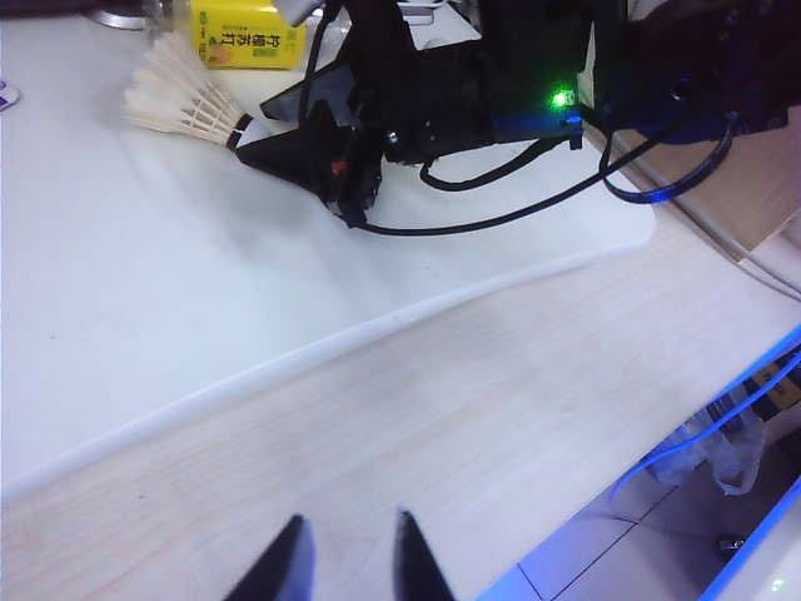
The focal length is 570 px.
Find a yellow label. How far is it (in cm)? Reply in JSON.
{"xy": [234, 31], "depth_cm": 40.6}
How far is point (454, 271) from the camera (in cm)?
38.8
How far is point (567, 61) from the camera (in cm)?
27.1
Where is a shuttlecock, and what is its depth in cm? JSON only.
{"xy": [177, 97], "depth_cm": 34.6}
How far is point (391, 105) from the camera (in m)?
0.307
